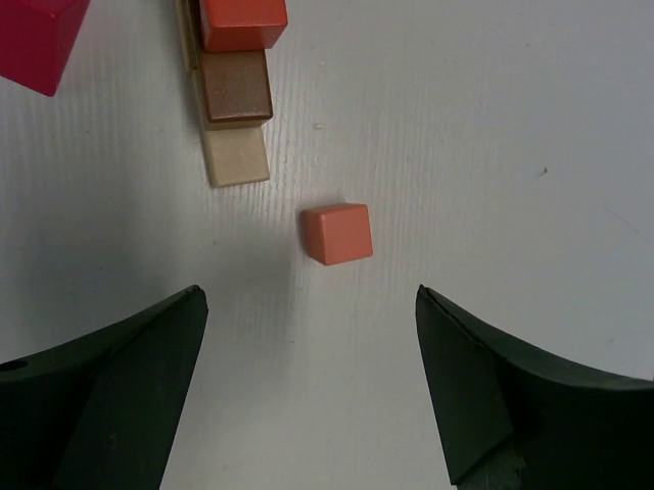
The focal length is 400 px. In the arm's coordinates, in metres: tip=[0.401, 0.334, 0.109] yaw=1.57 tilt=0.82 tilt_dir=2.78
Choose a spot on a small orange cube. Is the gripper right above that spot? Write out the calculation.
Small orange cube: at (337, 235)
Spot straight below the gripper: (259, 259)
Offset right in the image: about 0.037 m
Offset up in the image: about 0.016 m
Image right, in the arm's axes = (cos(yaw), sin(yaw)) = (cos(1.57), sin(1.57)) = (0.001, 1.000)
Image up, in the arm's axes = (-sin(yaw), cos(yaw)) = (-1.000, 0.001)
Move = offset right * image right + offset up * image up = 0.037 * (0.001, 1.000) + 0.016 * (-1.000, 0.001) = (-0.016, 0.037) m
Goal = tip + move = (0.401, 0.334) + (-0.016, 0.037) = (0.385, 0.371) m
Distance to move = sqrt((-0.016)^2 + 0.037^2) = 0.040 m
Lined up (within 0.02 m)? 0.040 >= 0.02, so no
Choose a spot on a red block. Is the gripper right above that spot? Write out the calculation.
Red block: at (235, 25)
Spot straight below the gripper: (259, 259)
Offset right in the image: about -0.023 m
Offset up in the image: about 0.098 m
Image right, in the arm's axes = (cos(yaw), sin(yaw)) = (cos(1.57), sin(1.57)) = (0.001, 1.000)
Image up, in the arm's axes = (-sin(yaw), cos(yaw)) = (-1.000, 0.001)
Move = offset right * image right + offset up * image up = -0.023 * (0.001, 1.000) + 0.098 * (-1.000, 0.001) = (-0.098, -0.023) m
Goal = tip + move = (0.401, 0.334) + (-0.098, -0.023) = (0.303, 0.311) m
Distance to move = sqrt((-0.098)^2 + (-0.023)^2) = 0.101 m
Lined up (within 0.02 m)? 0.101 >= 0.02, so no
